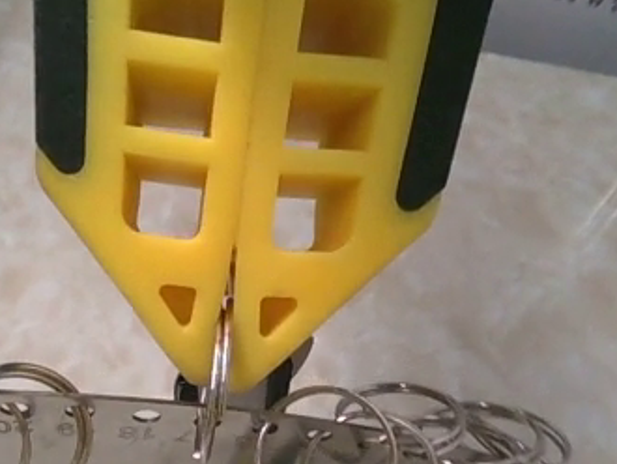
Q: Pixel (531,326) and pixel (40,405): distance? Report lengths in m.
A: 0.388 m.
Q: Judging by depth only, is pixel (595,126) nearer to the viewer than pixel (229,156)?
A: No.
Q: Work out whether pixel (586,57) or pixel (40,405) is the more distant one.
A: Pixel (586,57).
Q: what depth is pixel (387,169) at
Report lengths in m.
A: 0.093 m.
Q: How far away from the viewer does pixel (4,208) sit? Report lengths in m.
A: 0.395 m.
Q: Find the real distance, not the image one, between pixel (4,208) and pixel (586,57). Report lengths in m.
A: 0.614 m.
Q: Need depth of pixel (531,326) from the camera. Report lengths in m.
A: 0.451 m.
